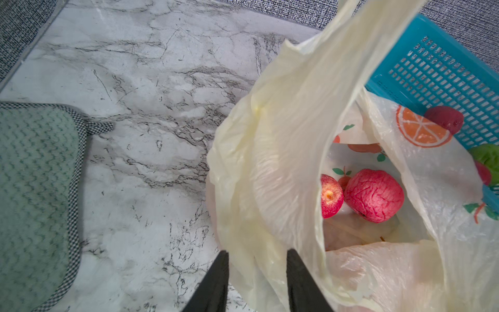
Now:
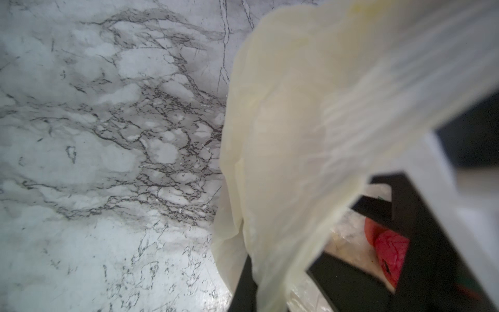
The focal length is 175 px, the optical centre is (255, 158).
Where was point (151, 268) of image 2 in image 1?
[203, 231]
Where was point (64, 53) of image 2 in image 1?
[163, 87]
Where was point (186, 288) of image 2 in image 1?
hidden
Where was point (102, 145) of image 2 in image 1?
[178, 141]
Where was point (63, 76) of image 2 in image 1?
[160, 99]
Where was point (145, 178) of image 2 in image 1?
[204, 165]
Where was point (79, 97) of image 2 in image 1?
[168, 112]
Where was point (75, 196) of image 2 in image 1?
[157, 172]
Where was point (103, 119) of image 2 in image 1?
[181, 125]
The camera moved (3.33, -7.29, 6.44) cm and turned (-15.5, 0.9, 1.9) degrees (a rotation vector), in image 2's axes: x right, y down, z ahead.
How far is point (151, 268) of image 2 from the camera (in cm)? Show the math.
In image 1: (203, 231)
Lens distortion: small, but non-square pixels can throw off triangulation
Depth ≈ 16.8 cm
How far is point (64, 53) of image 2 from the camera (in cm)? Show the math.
In image 1: (163, 87)
Lens distortion: small, but non-square pixels can throw off triangulation
Depth ≈ 17.0 cm
